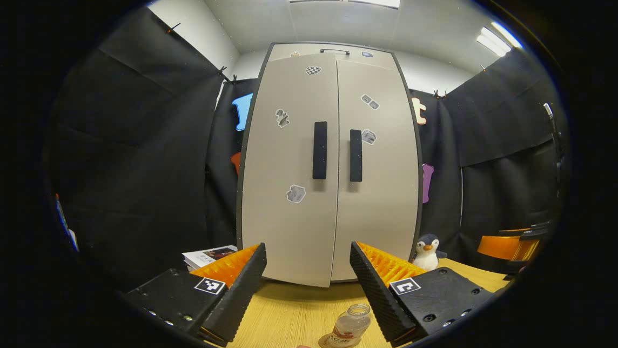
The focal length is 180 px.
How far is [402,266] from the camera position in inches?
3.51

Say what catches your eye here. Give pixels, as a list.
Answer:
- plush penguin (428, 252)
- round brown coaster (332, 344)
- wooden table (294, 312)
- small clear bottle (351, 323)
- tall beige cabinet (332, 160)

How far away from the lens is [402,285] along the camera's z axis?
62 millimetres

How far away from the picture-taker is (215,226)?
702 millimetres

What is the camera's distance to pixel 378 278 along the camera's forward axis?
80mm

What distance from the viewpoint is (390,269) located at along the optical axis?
8.9 cm

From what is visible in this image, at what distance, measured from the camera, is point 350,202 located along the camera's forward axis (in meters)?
0.309

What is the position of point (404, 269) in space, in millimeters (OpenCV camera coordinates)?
(61, 72, 85)

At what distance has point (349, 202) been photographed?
30.9 cm

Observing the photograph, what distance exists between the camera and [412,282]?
0.062 m
